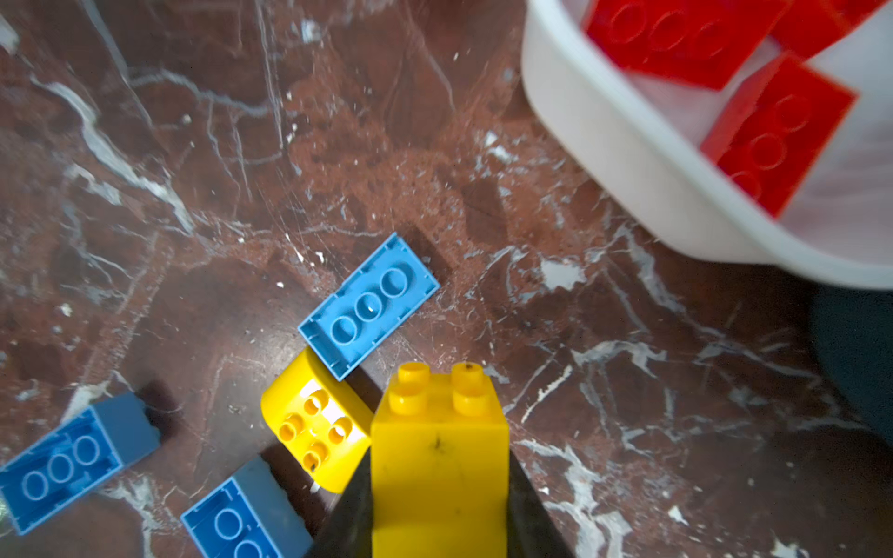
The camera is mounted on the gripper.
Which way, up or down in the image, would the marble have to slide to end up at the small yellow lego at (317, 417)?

Down.

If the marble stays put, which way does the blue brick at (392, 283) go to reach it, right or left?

Left.

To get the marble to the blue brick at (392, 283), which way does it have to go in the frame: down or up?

Down.

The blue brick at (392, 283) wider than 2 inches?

No.

